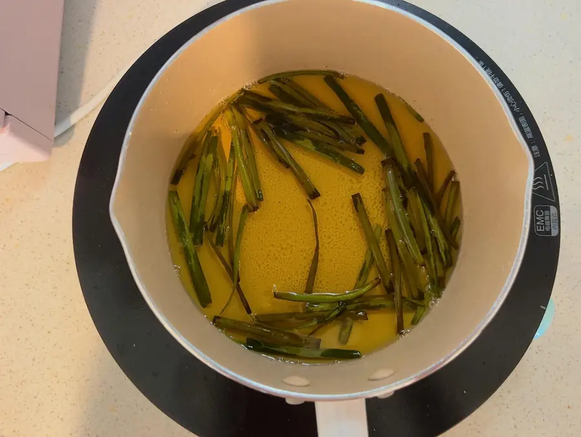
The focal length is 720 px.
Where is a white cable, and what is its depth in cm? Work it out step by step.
Pixel: (90, 103)
Opposite edges: (54, 136), (143, 52)
Size in the image = sqrt((143 - 54)^2 + (136 - 52)^2) = 122 px
Real size: about 6.8 cm
Depth = focal length * real size / size in the image = 720 * 6.8 / 122 = 40.1 cm
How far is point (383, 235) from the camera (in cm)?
38.4
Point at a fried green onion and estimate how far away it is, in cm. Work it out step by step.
Pixel: (189, 251)
Opposite edges: (171, 191), (206, 306)
Size in the image = sqrt((206 - 171)^2 + (306 - 191)^2) = 120 px
Real size: about 6.1 cm
Depth = focal length * real size / size in the image = 720 * 6.1 / 120 = 36.6 cm
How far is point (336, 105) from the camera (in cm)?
39.6
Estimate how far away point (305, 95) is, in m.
0.389
